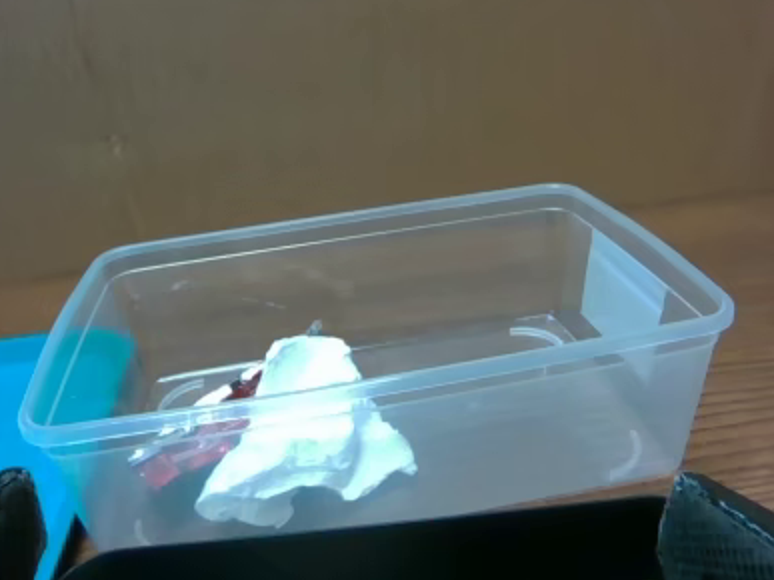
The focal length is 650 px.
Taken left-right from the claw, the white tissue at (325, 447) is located 0.011 metres to the left.
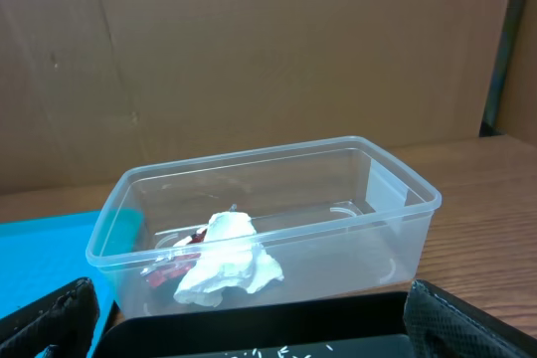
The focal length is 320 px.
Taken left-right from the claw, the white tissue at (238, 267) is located 0.011 metres to the left.
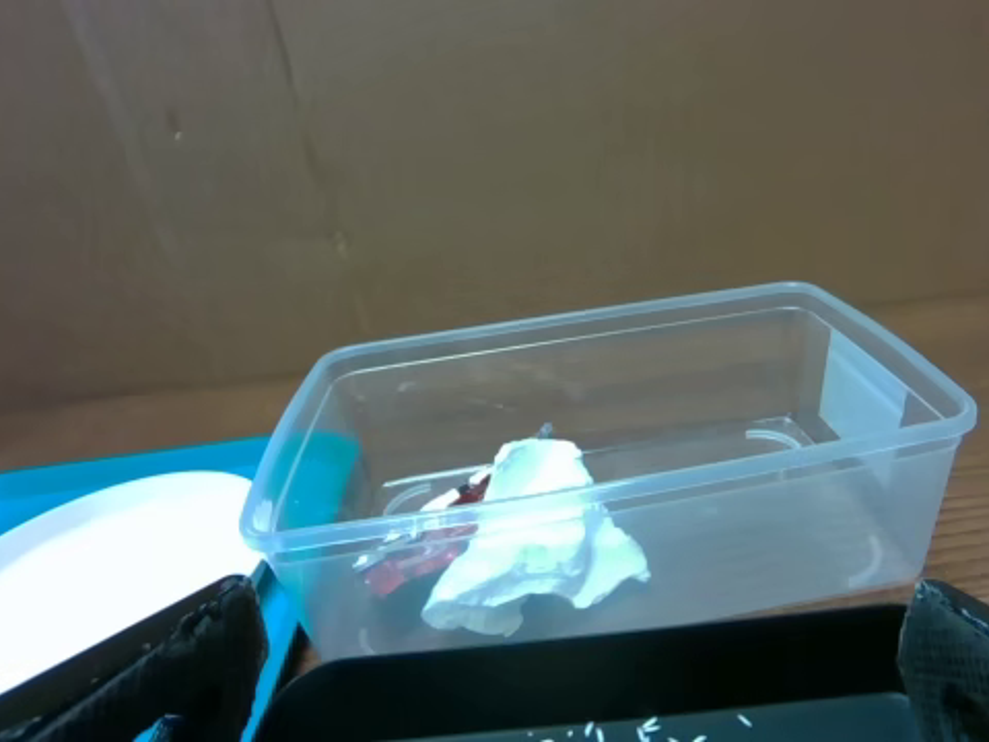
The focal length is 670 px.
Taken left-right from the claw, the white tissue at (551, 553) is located 0.013 metres to the left.
